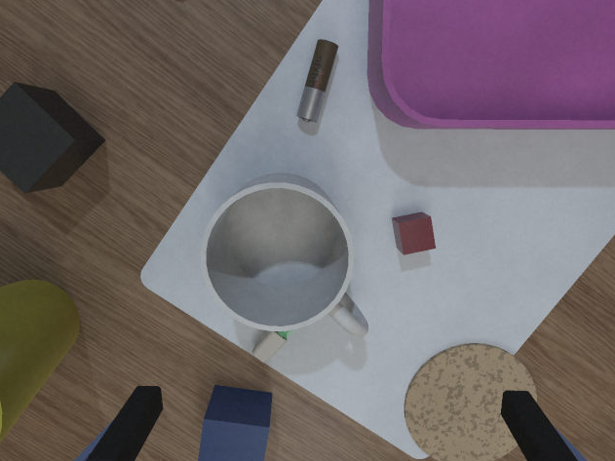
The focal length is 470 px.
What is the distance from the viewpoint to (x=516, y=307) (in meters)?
0.34

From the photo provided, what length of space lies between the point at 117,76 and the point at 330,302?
204 millimetres

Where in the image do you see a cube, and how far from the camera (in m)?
(413, 233), 0.310 m

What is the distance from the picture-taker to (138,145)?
316 mm

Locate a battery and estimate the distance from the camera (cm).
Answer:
(317,80), 29.7 cm

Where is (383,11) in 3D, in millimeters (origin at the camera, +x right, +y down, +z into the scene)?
(42, -120, 255)

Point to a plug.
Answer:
(270, 344)

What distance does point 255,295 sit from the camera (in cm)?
30.1

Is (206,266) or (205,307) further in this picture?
(205,307)

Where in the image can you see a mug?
[281,256]

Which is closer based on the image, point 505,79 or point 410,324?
point 505,79

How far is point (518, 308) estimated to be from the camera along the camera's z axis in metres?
0.35

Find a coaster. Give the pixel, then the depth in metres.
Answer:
[464,403], 0.355 metres

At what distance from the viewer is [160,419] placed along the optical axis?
13.96 inches

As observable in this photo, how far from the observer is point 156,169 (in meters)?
0.32

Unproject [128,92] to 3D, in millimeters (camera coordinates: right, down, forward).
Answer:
(-119, -92, 309)

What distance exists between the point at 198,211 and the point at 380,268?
136 millimetres

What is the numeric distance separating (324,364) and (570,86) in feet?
0.85

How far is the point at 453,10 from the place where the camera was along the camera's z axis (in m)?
0.30

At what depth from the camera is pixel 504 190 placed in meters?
0.33

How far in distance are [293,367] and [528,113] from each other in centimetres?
24.6
